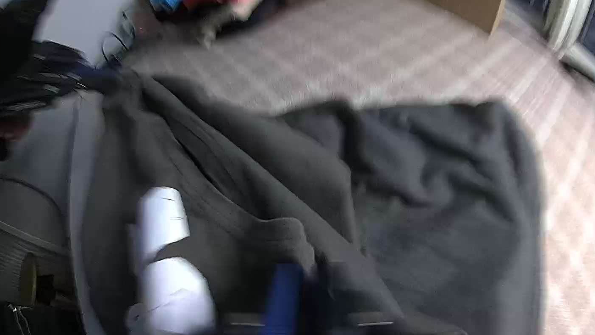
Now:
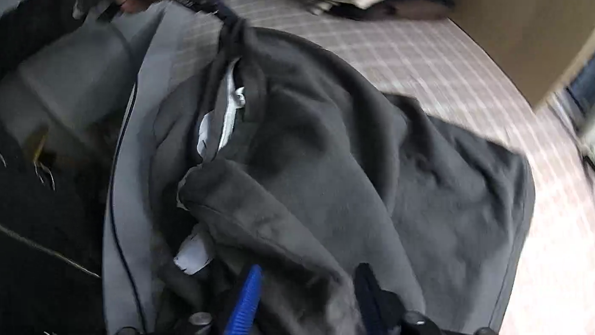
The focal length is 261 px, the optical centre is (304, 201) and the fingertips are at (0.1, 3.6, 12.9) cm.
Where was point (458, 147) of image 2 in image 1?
[416, 133]
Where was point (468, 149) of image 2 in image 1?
[429, 130]
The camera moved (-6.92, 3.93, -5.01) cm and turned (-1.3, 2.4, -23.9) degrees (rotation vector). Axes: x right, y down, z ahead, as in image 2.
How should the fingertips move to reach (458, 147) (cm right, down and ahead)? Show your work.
Match in image 1: (416, 133)
Lens distortion: too large to triangulate
Depth by eye: about 23.6 cm
Right of the camera: about 16.3 cm
Down from the camera: about -5.7 cm
Offset = (right, down, depth) - fingertips = (16.3, -5.7, 23.6) - (0.1, 3.6, 12.9) = (16.2, -9.3, 10.7) cm
If I closed now, would that point be between the fingertips? no
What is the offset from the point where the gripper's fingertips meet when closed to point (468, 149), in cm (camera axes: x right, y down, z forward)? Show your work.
Match in image 1: (429, 130)
Lens distortion: too large to triangulate
Depth by eye: about 23.3 cm
Right of the camera: about 17.4 cm
Down from the camera: about -5.5 cm
Offset = (right, down, depth) - fingertips = (17.4, -5.5, 23.3) - (0.1, 3.6, 12.9) = (17.3, -9.1, 10.4) cm
If I closed now, would that point be between the fingertips? no
